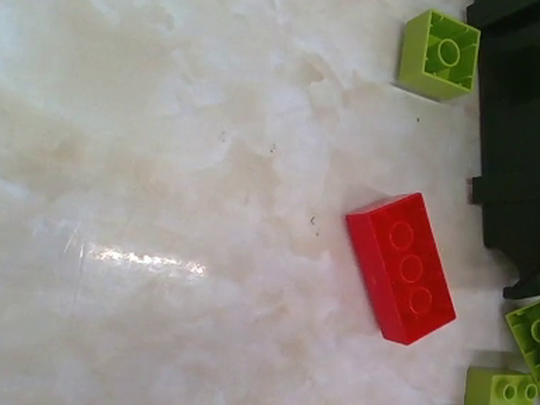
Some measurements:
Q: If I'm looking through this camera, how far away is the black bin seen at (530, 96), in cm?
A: Roughly 25.8 cm.
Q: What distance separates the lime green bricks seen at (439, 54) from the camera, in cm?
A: About 26.1 cm from the camera.
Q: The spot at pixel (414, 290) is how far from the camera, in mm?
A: 248 mm or so.
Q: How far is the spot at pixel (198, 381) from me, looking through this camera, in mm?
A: About 230 mm.
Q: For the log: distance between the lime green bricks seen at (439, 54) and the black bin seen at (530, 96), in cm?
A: I'd say 4.9 cm.
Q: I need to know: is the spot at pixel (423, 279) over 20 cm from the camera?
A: yes
